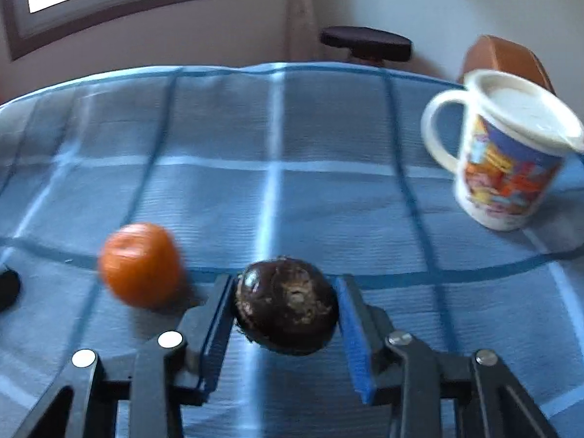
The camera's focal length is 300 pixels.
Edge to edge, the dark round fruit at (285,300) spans 4 cm.
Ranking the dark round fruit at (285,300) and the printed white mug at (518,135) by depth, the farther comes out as the printed white mug.
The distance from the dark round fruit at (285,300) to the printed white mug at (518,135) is 16 cm.
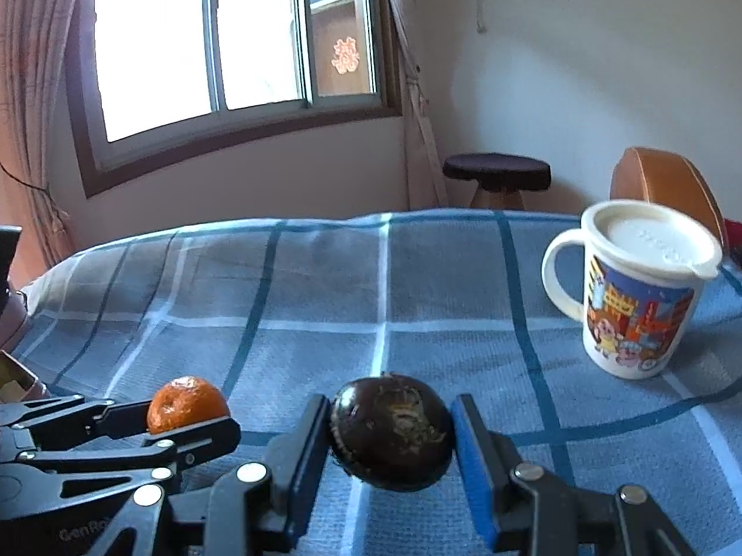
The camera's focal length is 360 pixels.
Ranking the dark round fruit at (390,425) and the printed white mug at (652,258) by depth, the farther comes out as the printed white mug.
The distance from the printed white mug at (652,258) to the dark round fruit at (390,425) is 17 cm.
